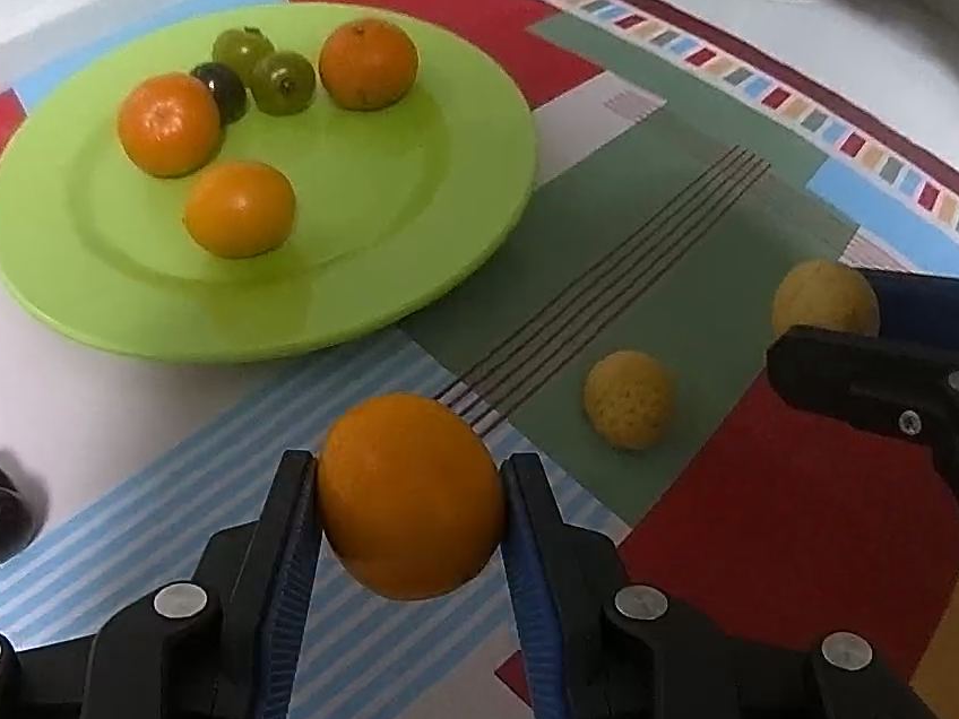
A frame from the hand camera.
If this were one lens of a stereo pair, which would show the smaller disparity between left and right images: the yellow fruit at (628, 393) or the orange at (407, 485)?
the yellow fruit

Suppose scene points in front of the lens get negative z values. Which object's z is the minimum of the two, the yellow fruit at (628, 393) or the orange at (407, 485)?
the yellow fruit

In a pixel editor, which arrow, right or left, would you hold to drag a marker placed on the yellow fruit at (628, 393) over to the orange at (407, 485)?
left

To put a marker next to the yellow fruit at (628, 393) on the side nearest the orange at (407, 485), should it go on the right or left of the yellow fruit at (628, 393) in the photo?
left

